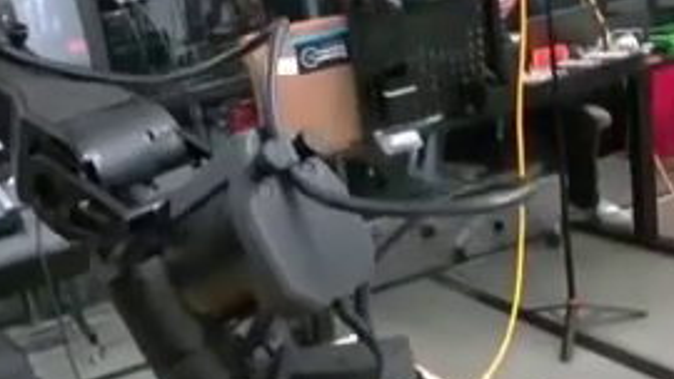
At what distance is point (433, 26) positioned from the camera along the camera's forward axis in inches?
94.89

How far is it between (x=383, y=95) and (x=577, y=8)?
1.003m

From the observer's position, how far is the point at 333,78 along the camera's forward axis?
2.403 m

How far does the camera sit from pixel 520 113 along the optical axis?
2596 mm

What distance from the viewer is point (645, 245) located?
3.421 m

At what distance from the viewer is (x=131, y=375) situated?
2892 mm

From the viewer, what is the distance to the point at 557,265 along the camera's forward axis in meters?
3.315

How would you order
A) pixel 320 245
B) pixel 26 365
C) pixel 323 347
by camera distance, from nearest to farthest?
pixel 320 245, pixel 323 347, pixel 26 365

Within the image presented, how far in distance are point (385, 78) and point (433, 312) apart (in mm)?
1096

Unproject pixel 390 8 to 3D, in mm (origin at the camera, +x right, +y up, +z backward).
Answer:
(130, 484, -2321)

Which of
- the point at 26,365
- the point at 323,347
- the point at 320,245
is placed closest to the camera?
the point at 320,245

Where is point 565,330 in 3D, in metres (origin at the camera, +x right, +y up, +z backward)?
(0.717, -0.461, -2.726)

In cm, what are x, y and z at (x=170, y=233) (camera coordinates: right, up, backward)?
(-7.5, -1.9, -35.8)

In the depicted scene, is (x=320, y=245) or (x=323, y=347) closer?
(x=320, y=245)

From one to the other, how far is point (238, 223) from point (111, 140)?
9.4 centimetres

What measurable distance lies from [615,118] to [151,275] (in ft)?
11.916

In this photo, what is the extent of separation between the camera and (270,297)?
32.7 cm

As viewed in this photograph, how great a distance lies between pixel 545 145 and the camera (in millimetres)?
3159

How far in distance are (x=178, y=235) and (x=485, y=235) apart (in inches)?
134.87

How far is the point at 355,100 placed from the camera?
243.2cm

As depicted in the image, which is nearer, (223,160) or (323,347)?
(223,160)

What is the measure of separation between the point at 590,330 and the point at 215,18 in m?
2.053

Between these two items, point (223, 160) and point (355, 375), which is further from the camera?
point (355, 375)
